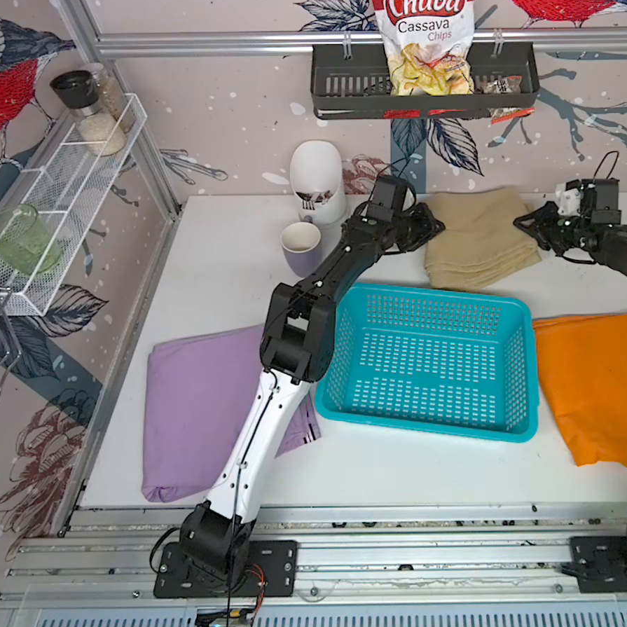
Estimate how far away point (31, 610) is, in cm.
72.4
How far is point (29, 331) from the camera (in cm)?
81.1
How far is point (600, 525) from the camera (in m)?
0.81
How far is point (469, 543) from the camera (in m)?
0.78
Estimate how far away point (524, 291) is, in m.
1.06
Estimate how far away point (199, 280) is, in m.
1.12
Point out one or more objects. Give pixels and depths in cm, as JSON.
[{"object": "black lid spice jar", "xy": [79, 90], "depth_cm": 79.8}, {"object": "small glass spice jar", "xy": [113, 97], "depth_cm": 87.0}, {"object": "green glass bowl", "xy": [19, 235], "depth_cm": 68.4}, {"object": "red Chuba chips bag", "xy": [424, 3], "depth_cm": 81.3}]
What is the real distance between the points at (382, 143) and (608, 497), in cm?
81.8
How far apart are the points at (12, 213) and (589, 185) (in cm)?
89.0
